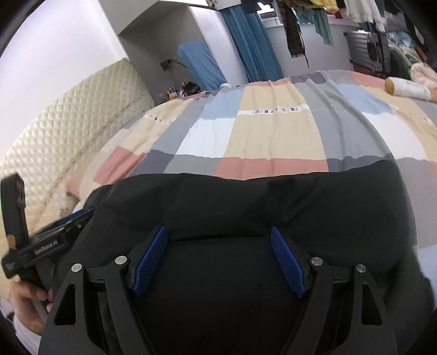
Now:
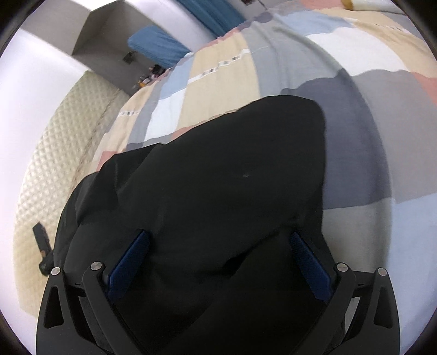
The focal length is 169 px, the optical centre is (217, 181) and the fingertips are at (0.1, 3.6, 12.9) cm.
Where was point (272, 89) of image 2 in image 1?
[335, 153]
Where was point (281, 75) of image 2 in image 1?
[343, 143]
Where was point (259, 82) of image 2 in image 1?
[323, 143]
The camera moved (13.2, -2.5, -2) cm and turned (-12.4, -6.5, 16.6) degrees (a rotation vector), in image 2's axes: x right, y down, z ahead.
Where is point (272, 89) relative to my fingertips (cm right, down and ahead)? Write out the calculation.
In image 1: (335, 153)
Lens distortion: too large to triangulate
Depth by eye ≈ 23.1 cm
Right of the camera ≈ 9.0 cm
Down from the camera ≈ -14.9 cm
Offset = (right, down, depth) - fingertips = (9.0, -14.9, 23.1) - (0.1, 3.6, 12.9) = (8.9, -18.5, 10.2) cm
If I closed now, would that point be between the fingertips? no
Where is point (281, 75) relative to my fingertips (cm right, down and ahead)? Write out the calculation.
In image 1: (343, 143)
Lens distortion: too large to triangulate
Depth by eye ≈ 22.4 cm
Right of the camera ≈ 10.7 cm
Down from the camera ≈ -17.7 cm
Offset = (right, down, depth) - fingertips = (10.7, -17.7, 22.4) - (0.1, 3.6, 12.9) = (10.6, -21.3, 9.5) cm
If I closed now, would that point be between the fingertips? no
